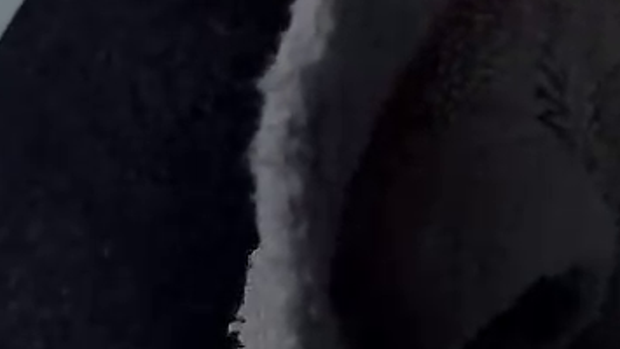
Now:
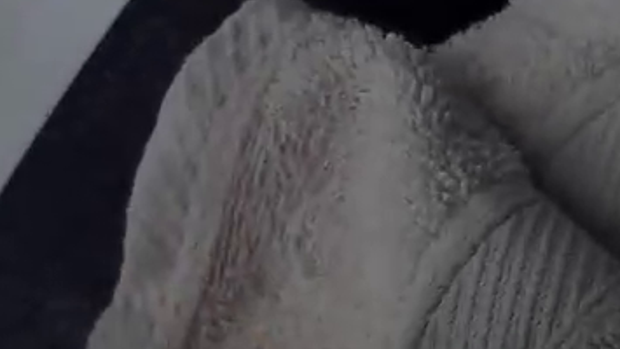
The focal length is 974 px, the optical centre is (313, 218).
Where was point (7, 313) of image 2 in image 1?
out of view
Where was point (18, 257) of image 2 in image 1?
out of view
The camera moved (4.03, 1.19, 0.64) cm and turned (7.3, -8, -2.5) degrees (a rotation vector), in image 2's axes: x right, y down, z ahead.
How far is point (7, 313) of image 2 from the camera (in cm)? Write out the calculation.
Match in image 1: out of view, so can't triangulate
Depth ≈ 36.7 cm
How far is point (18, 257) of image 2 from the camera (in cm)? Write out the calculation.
Match in image 1: out of view, so can't triangulate
Depth ≈ 38.0 cm
